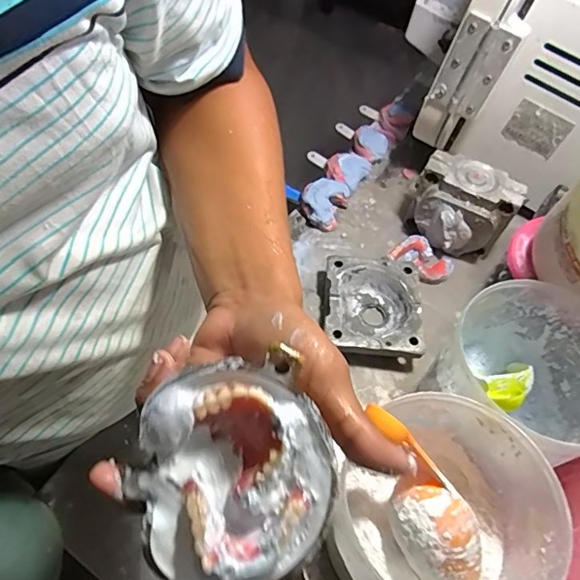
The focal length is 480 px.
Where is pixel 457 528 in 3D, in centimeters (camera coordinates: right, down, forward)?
(12.5, 17.8, 35.5)

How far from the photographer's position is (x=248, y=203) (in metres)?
0.331

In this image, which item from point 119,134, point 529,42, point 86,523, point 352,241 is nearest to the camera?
point 119,134

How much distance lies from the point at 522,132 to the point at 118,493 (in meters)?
0.634

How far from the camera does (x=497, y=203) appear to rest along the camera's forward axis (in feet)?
1.919

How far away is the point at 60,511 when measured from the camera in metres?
0.452

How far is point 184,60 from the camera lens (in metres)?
0.325

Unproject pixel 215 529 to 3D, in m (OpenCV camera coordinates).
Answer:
(-0.035, 0.112, 0.221)

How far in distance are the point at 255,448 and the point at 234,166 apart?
0.675ft

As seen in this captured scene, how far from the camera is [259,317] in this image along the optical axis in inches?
10.64

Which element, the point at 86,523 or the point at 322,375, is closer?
the point at 322,375

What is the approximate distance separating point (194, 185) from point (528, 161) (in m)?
0.502

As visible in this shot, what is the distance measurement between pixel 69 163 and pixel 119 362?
0.164m

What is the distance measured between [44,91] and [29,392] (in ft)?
0.653

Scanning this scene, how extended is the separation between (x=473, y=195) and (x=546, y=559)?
40.0cm

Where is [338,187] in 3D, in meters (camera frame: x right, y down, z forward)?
(0.070, -0.148, 0.688)

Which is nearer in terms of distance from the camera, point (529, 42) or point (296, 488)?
point (296, 488)

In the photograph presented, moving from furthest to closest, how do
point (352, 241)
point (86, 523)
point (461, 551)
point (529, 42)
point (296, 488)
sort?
1. point (352, 241)
2. point (529, 42)
3. point (86, 523)
4. point (461, 551)
5. point (296, 488)

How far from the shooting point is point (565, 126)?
58.6 centimetres

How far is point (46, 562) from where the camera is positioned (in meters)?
0.411

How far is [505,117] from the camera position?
0.622 metres

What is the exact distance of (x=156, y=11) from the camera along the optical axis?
0.278m
